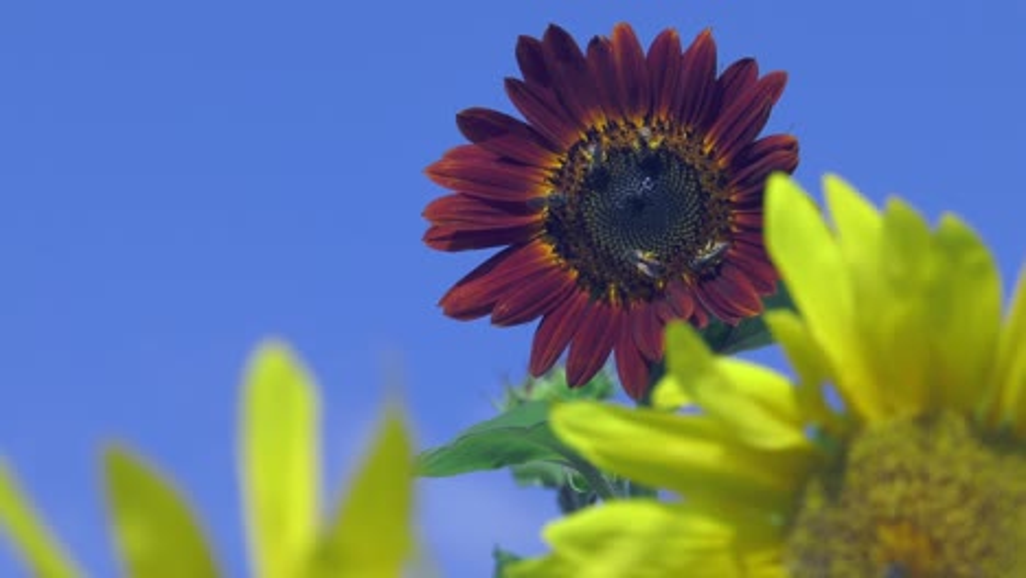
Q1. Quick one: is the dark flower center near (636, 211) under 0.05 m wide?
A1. no

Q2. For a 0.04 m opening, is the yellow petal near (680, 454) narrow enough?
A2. yes

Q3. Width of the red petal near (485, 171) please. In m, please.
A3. 0.015

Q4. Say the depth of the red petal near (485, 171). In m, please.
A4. 1.076

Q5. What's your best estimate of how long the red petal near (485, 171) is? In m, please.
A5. 0.048

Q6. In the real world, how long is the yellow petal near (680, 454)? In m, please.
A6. 0.064

